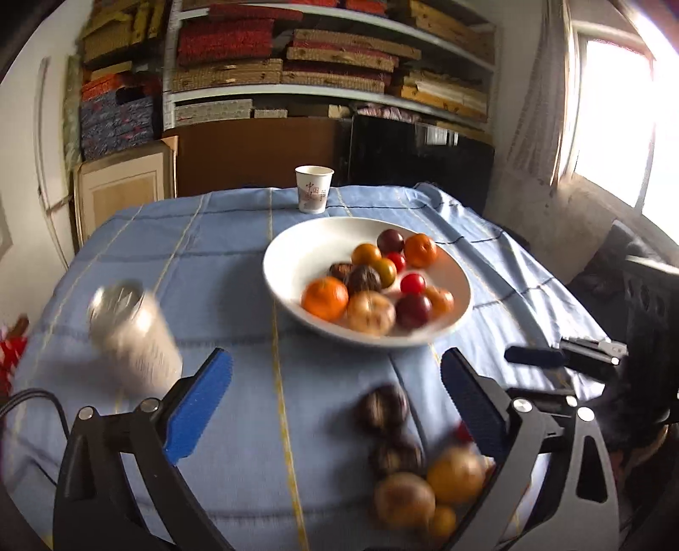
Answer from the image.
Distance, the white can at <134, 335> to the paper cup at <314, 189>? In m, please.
The distance is about 0.401 metres.
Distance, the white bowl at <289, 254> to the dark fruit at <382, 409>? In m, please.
The distance is about 0.224 metres.
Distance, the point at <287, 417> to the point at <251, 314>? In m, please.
The distance is about 0.123 metres.
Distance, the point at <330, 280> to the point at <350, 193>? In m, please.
The distance is about 0.398 metres.
